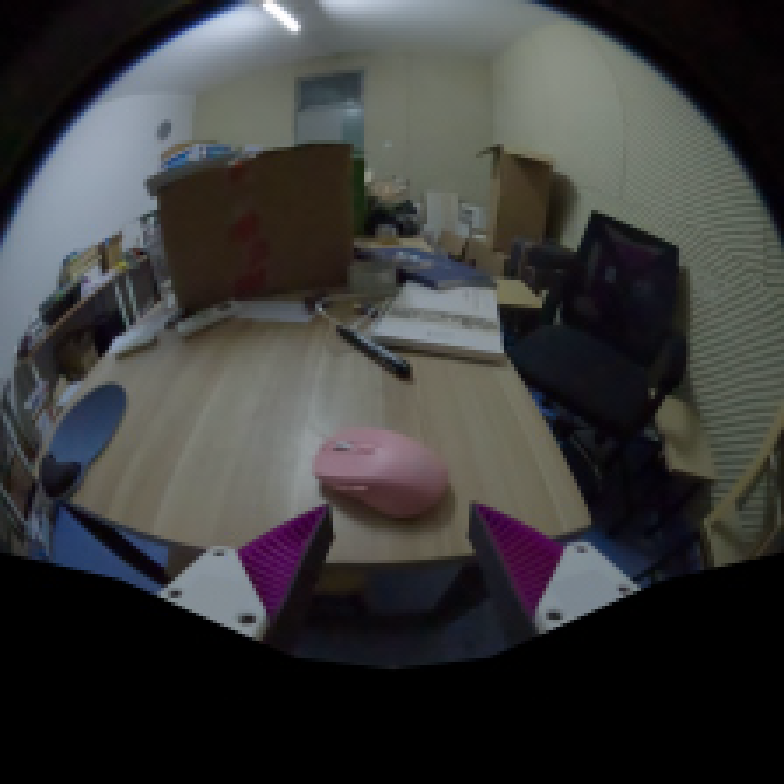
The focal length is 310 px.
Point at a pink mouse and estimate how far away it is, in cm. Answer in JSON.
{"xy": [383, 470], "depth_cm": 21.6}
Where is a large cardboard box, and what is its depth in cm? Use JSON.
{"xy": [257, 222], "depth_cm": 48.3}
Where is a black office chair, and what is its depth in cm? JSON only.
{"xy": [617, 323], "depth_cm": 93.1}
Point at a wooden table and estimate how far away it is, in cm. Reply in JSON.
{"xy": [211, 421], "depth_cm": 29.9}
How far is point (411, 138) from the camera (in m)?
2.66
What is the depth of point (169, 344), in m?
0.45
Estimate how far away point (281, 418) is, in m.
0.31
